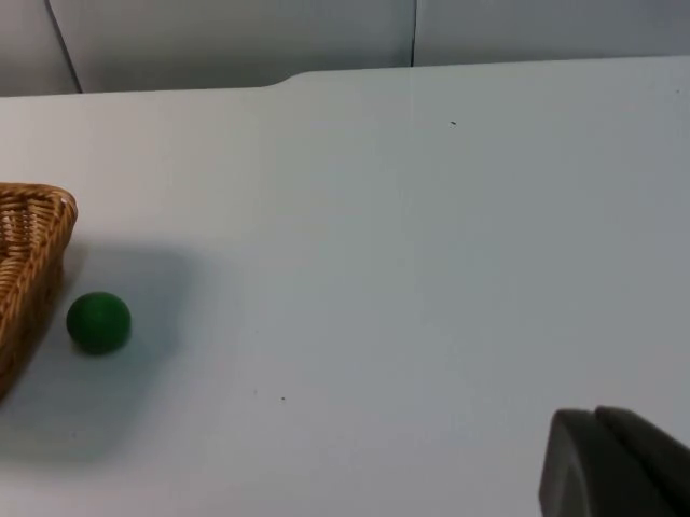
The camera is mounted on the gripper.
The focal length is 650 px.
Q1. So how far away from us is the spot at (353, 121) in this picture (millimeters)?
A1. 702 mm.

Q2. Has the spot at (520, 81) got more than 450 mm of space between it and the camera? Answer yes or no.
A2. Yes.

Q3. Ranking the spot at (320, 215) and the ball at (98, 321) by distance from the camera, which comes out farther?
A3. The spot at (320, 215).

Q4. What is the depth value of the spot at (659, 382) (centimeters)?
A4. 45.9 cm.

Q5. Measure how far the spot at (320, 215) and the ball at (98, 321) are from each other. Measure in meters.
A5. 0.215 m.

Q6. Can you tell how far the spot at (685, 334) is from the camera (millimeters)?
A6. 488 mm.

